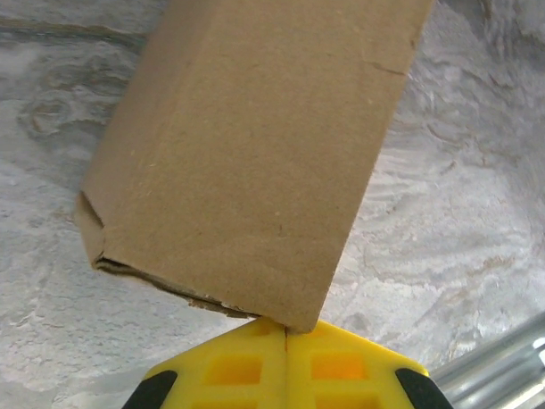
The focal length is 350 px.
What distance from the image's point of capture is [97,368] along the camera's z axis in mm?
227

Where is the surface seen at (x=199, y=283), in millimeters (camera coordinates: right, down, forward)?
(-16, 17, 78)

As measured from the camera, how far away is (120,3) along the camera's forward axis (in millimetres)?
221

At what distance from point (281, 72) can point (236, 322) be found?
21.8cm

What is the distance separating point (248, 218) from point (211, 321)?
0.197m

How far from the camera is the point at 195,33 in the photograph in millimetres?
81

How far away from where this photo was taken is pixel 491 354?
1.258 feet

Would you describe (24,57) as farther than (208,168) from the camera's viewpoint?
Yes

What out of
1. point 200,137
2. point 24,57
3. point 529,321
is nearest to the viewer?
point 200,137

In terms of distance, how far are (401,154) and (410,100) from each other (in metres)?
0.050

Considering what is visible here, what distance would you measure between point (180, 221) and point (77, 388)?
21.1 centimetres

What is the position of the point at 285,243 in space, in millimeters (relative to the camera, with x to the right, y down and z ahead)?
(3, 9, 81)

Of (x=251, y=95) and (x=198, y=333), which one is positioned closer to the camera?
(x=251, y=95)

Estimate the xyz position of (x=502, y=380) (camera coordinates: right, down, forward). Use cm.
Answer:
(26.3, 20.1, 39.3)

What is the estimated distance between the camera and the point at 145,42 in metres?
0.228

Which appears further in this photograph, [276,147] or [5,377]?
[5,377]

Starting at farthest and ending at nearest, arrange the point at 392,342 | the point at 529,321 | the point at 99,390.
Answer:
1. the point at 529,321
2. the point at 392,342
3. the point at 99,390

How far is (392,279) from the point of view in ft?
1.051

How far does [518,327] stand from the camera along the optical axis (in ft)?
1.310

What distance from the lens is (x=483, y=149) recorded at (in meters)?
0.360

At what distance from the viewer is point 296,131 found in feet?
0.272

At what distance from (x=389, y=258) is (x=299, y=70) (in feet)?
0.878

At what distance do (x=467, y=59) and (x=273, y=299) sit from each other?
14.55 inches
